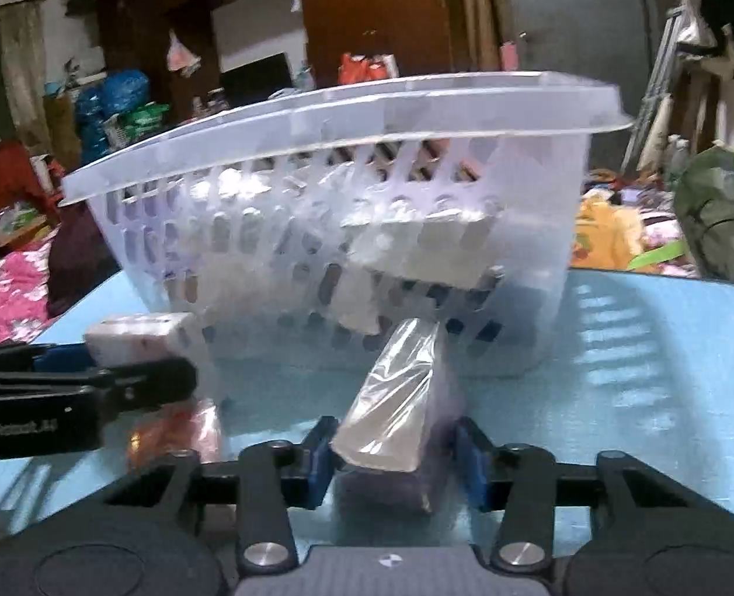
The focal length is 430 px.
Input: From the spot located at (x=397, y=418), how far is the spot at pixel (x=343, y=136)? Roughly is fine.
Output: roughly 9 centimeters
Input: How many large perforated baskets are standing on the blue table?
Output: One
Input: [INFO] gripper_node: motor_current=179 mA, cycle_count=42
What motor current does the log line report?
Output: 179 mA
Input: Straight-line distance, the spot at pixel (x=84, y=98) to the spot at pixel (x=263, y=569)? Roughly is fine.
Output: roughly 356 centimeters
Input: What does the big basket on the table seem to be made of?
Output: Translucent plastic
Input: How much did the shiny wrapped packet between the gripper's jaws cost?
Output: I can't tell its price from the photo.
